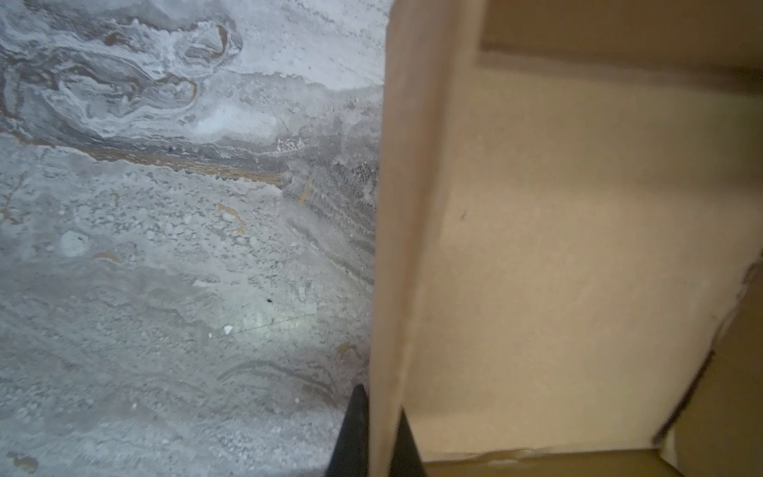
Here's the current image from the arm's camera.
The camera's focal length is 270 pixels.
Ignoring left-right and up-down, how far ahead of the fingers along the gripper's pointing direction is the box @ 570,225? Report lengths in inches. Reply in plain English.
Depth-wise, along the approach, the box @ 570,225 lies in front of the fingers by 2.1 inches.
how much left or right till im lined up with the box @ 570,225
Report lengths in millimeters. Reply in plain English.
The arm's lateral step to align the jaws with the box @ 570,225 is 92 millimeters to the right.
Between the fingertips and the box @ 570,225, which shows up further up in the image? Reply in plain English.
In the image, the box @ 570,225 appears further up.
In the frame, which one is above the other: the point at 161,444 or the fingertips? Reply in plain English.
In the frame, the fingertips are above the point at 161,444.
